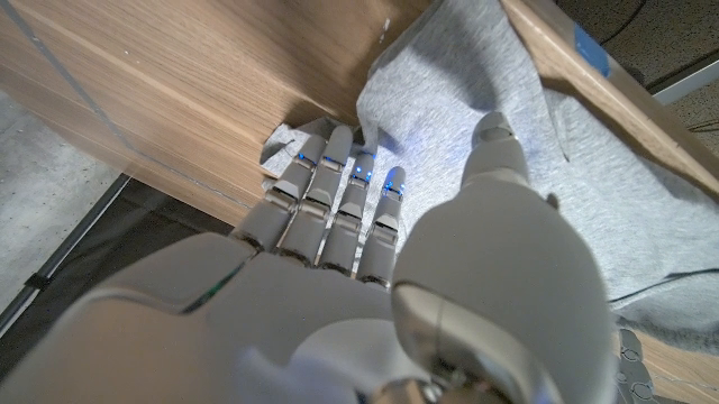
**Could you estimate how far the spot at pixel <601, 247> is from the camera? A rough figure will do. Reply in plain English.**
The spot at pixel <601, 247> sits about 0.20 m away.

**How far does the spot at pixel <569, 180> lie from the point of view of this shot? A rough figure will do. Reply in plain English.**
About 0.16 m from the camera.

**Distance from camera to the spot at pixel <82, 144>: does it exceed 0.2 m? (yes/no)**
Yes.

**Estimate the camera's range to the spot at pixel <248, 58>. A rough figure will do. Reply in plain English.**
Maybe 0.19 m.

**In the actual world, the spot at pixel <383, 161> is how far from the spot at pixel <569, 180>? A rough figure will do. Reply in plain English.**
About 0.12 m.

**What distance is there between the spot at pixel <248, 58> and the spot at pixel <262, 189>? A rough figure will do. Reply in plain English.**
0.23 m

